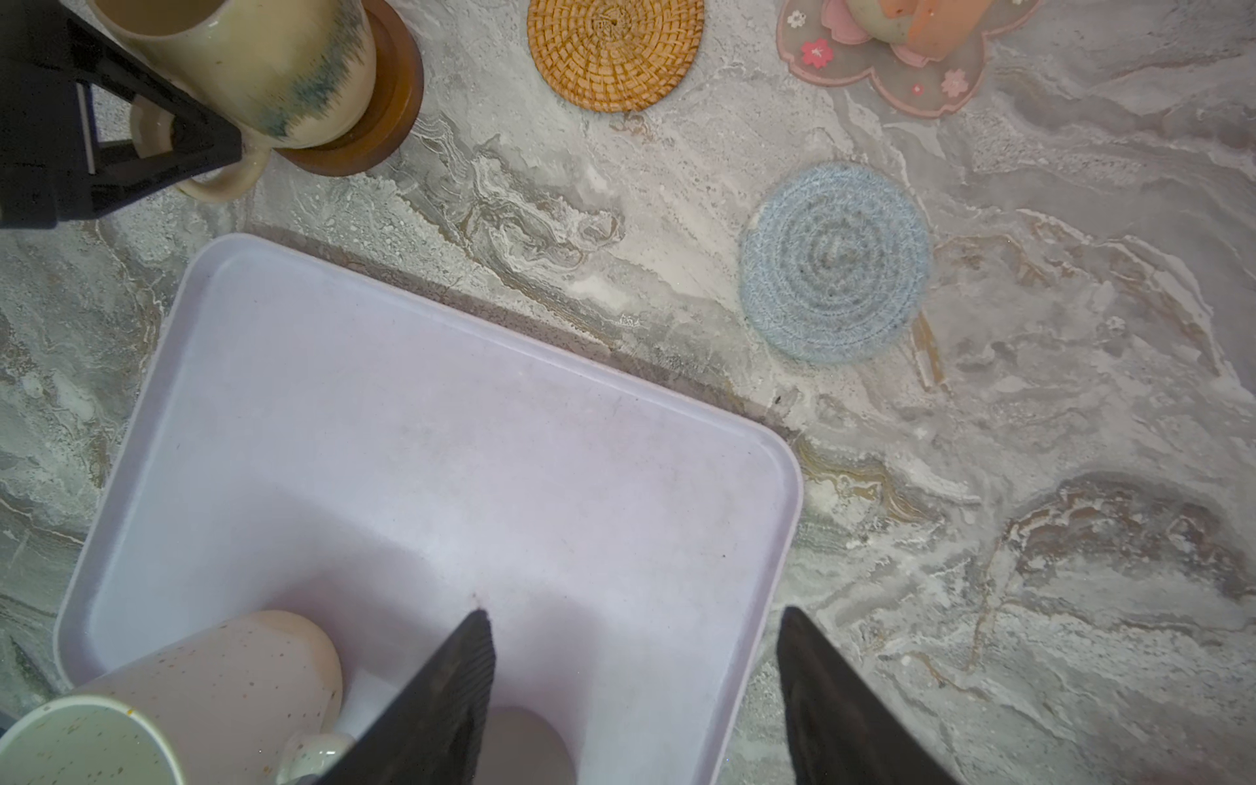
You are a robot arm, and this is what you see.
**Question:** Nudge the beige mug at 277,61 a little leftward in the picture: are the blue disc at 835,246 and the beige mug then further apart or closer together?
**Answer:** Further apart

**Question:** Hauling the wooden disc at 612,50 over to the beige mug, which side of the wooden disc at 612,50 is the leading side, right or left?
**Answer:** Left

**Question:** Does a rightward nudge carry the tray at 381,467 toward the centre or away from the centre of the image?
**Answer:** Toward the centre

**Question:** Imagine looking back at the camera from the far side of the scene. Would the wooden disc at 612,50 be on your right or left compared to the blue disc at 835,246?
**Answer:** Right

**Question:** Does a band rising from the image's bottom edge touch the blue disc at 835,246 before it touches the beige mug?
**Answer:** Yes

